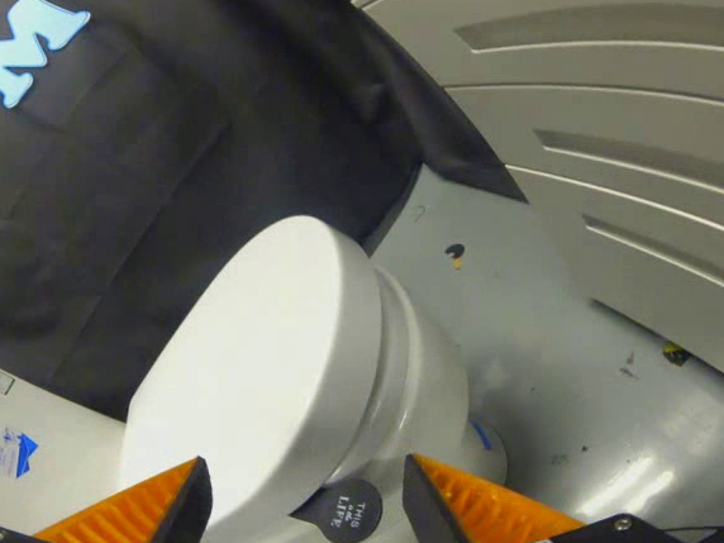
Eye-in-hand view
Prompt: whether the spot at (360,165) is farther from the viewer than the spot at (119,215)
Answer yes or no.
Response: Yes.

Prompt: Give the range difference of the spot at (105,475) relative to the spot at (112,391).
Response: -0.714 meters.

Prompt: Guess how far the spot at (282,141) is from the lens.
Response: 1.093 meters.

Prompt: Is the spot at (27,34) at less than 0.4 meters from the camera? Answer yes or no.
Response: No.

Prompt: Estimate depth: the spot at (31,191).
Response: 0.842 meters.

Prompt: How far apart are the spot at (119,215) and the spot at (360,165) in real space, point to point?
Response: 0.730 meters.

